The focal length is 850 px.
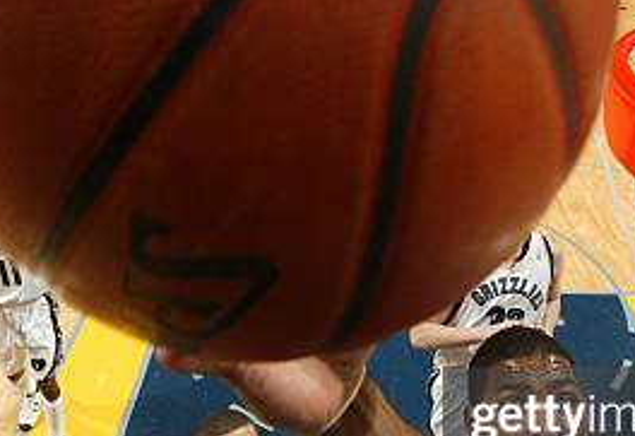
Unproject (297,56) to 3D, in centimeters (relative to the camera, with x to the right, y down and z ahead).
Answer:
(-2, -12, 66)

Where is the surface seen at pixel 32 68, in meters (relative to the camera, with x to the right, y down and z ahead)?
(-0.22, -0.12, 0.67)

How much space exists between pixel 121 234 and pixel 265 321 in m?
0.15

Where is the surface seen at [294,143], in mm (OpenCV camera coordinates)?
(-18, -57, 669)

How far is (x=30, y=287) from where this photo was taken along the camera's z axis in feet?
11.4

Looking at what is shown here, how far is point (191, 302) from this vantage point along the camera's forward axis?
743 millimetres

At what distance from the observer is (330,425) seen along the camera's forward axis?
3.48 ft

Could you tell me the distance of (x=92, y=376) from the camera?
4420 mm

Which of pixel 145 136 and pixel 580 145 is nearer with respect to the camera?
pixel 145 136

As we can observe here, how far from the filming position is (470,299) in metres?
2.93

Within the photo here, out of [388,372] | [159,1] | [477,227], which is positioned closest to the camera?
[159,1]

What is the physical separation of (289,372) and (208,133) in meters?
0.44

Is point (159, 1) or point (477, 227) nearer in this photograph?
point (159, 1)

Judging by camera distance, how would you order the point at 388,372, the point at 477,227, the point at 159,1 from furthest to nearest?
the point at 388,372
the point at 477,227
the point at 159,1

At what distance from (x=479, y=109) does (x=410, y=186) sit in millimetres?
88

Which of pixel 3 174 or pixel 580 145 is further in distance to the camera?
pixel 580 145

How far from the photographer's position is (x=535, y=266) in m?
3.01

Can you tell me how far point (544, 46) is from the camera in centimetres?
76

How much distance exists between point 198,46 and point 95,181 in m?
0.14

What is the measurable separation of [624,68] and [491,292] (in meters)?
1.31

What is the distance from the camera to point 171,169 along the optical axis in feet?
2.23

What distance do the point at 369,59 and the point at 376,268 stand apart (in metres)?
0.19

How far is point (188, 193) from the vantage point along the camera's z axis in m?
0.68
